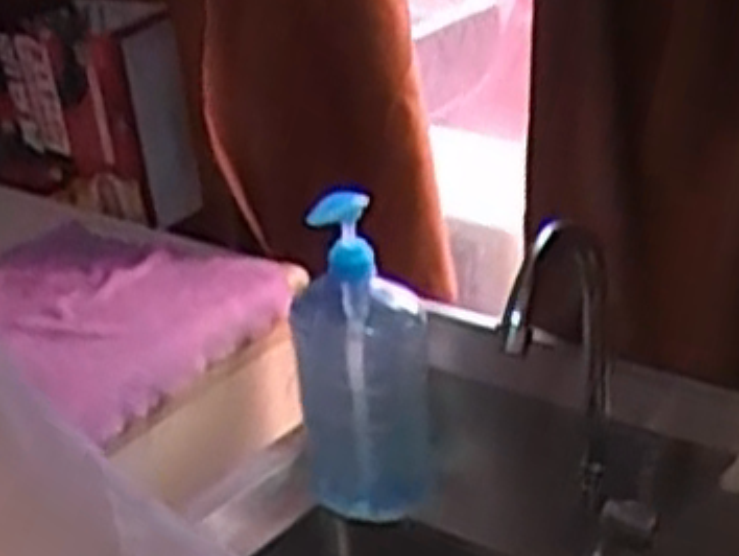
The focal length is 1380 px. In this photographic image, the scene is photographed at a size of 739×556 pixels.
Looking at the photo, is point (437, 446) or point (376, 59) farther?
point (376, 59)

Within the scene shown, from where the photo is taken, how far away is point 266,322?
1.266 meters

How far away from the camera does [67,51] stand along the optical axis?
1.470 metres

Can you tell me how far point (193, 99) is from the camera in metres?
1.384

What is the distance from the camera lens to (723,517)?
1001 millimetres

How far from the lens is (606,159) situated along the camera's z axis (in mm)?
1228

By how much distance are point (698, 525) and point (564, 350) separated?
166 millimetres

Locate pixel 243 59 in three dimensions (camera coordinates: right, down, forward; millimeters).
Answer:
(-119, -205, 1309)

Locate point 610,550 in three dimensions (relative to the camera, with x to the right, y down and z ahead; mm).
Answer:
(185, 209, 1051)

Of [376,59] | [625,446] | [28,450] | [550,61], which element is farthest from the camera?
[376,59]

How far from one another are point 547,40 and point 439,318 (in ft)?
0.799

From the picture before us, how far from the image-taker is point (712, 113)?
1.134 metres

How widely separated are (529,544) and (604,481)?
0.282 feet

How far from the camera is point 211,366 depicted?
4.036 ft

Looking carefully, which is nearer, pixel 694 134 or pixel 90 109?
pixel 694 134

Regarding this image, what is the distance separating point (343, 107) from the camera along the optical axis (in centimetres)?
129.9

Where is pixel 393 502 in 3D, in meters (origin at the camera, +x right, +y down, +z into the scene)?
(0.020, 0.188, 1.146)

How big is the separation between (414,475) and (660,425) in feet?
0.721

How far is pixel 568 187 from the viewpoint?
1.273 m

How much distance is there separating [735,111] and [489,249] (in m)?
0.509

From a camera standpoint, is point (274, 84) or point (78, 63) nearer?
point (274, 84)

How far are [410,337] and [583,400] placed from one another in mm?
148

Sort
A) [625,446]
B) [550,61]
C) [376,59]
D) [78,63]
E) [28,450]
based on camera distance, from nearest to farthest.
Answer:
1. [28,450]
2. [625,446]
3. [550,61]
4. [376,59]
5. [78,63]
